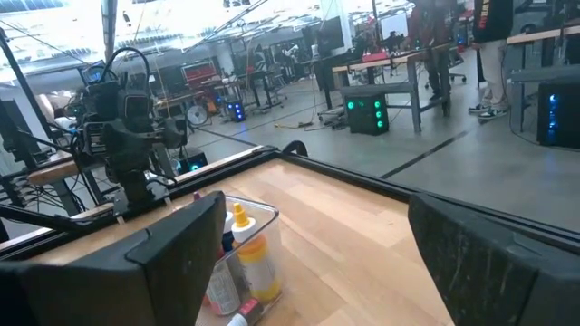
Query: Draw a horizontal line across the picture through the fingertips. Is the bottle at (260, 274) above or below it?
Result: below
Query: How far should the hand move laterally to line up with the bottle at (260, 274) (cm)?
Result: 4.1cm left
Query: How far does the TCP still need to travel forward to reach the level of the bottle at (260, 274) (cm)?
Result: 15.5cm
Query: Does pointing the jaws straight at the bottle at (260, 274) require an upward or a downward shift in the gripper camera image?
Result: down
